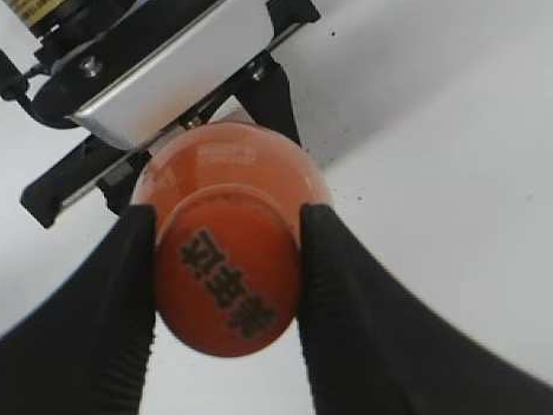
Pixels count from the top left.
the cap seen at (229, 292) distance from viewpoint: 4.1 inches.
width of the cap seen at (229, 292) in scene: 1.0 inches.
